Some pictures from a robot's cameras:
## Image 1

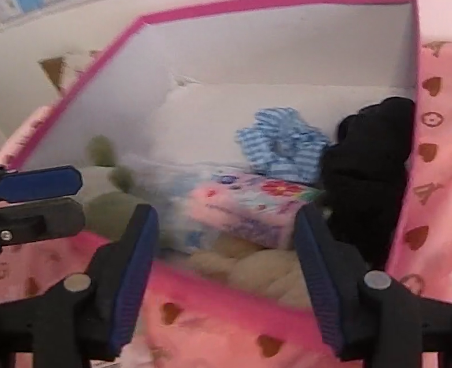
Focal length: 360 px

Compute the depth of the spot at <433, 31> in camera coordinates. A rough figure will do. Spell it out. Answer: Twenty-six centimetres.
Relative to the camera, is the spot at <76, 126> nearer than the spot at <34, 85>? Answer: Yes.
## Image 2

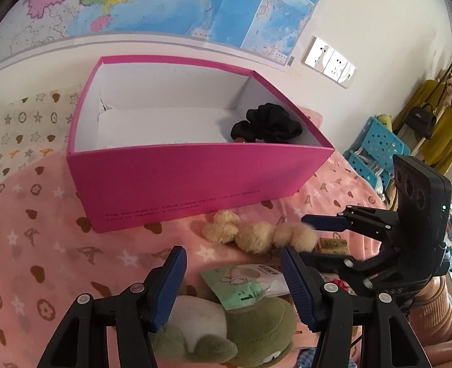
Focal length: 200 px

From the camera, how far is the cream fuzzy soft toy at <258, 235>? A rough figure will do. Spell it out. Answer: Eighteen centimetres.
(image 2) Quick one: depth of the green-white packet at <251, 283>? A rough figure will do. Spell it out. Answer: Thirteen centimetres.
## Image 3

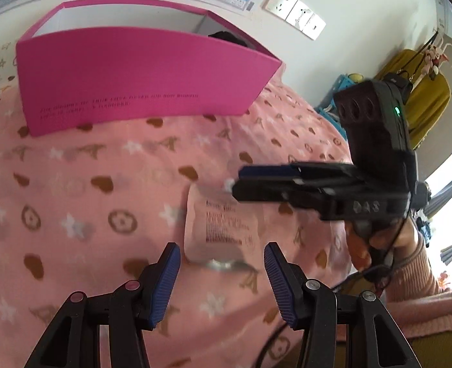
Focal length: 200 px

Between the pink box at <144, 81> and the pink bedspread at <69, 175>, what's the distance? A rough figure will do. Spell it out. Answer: Eleven centimetres.
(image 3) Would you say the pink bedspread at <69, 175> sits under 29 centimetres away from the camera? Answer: Yes.
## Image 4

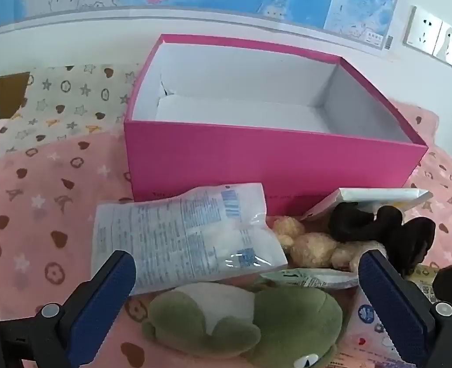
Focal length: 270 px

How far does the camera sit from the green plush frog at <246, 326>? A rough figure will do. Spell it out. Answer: Thirteen centimetres.
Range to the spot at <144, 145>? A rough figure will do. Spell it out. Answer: Nineteen centimetres.
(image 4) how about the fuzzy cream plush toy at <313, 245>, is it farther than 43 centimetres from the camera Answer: No.
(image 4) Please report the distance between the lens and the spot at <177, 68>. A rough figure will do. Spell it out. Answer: Thirty-eight centimetres.
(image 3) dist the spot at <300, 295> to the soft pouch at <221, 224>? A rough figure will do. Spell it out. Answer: Nine centimetres.
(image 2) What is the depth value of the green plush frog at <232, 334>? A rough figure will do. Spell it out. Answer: Ten centimetres.
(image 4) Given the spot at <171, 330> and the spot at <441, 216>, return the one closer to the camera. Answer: The spot at <171, 330>.
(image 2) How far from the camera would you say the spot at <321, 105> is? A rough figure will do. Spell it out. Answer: Fifty-four centimetres.
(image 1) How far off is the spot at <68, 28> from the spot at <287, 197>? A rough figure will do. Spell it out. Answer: Forty-nine centimetres.
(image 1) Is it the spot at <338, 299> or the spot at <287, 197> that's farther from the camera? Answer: The spot at <287, 197>.
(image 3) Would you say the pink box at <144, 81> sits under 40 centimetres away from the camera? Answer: Yes.
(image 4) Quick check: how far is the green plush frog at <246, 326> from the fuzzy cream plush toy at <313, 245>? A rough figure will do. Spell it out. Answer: Nine centimetres.
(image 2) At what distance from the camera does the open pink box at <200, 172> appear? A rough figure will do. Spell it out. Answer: Sixteen centimetres.
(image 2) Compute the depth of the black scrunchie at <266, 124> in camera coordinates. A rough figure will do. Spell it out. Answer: Twenty-nine centimetres.
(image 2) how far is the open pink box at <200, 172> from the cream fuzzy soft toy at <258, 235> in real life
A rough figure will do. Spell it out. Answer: Eight centimetres.
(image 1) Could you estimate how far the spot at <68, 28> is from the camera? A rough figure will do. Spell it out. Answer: Fifty-one centimetres.
